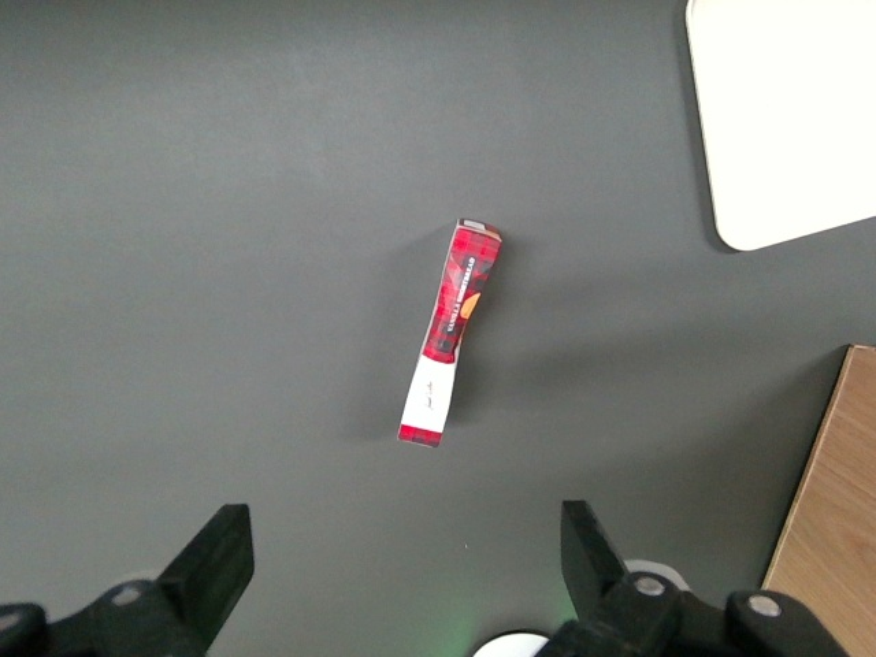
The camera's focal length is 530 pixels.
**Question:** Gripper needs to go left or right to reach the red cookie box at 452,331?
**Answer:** Right.

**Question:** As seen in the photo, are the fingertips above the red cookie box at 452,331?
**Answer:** No.

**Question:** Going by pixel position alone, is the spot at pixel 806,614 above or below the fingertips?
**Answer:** Below.

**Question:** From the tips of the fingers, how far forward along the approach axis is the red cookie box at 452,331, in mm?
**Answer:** 319 mm.

